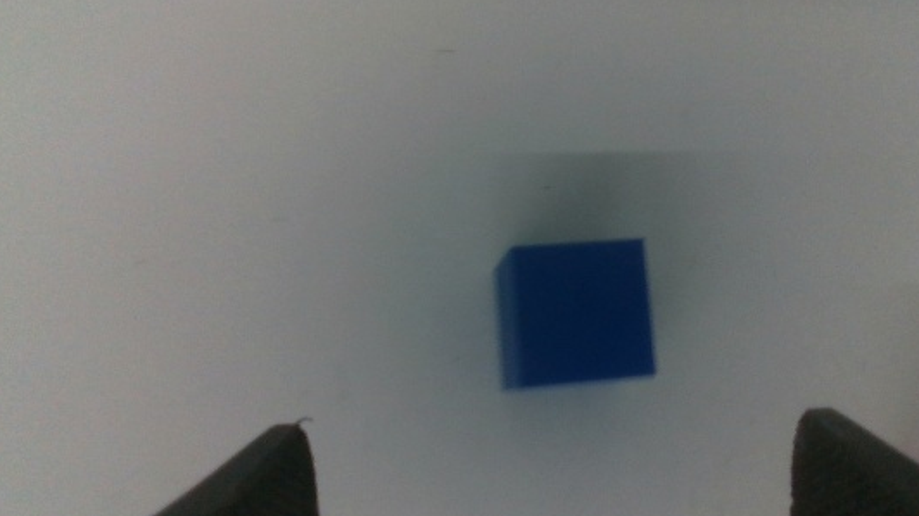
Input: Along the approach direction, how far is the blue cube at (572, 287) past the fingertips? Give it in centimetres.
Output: 16.1 centimetres from the fingertips.
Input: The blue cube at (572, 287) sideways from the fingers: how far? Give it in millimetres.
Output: Roughly 12 millimetres to the right for the blue cube at (572, 287).
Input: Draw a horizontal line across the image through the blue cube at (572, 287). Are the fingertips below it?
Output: Yes.
